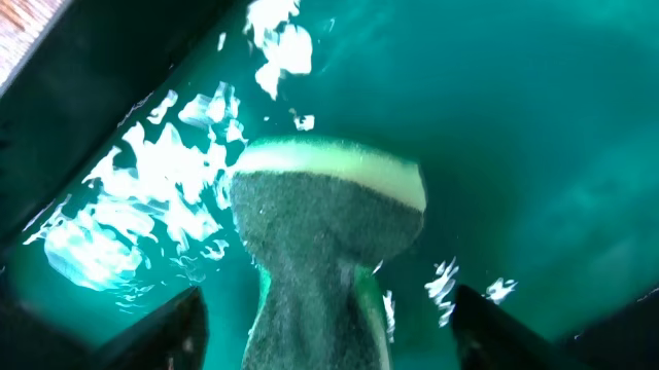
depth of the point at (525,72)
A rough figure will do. 103 millimeters.
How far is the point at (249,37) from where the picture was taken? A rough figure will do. 102 millimeters.
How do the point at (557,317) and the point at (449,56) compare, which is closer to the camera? The point at (449,56).
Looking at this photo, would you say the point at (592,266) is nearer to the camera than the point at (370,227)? Nope.
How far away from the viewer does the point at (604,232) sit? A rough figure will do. 118 millimeters.
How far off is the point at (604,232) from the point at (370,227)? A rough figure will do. 95 millimeters.
